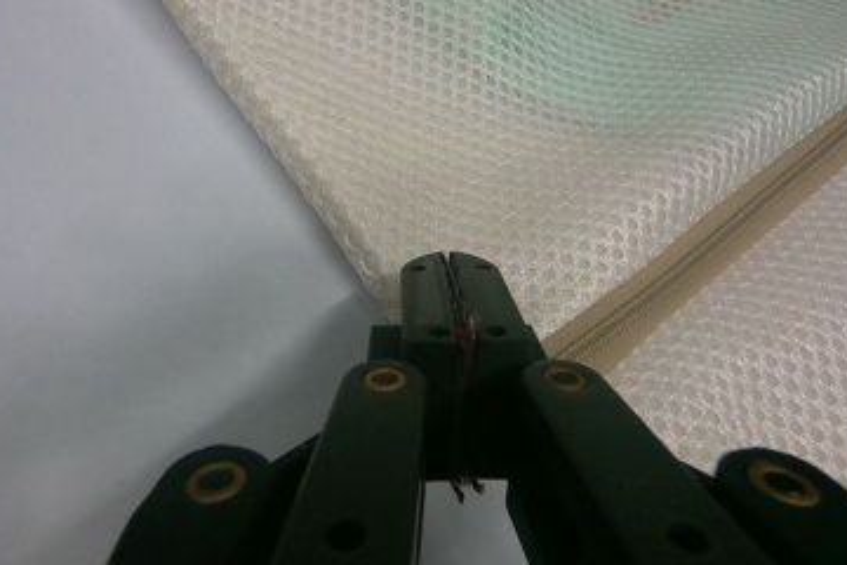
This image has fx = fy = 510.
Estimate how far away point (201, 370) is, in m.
0.10
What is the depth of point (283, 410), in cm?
10.2
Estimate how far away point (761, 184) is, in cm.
14.1
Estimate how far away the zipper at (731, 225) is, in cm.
13.5
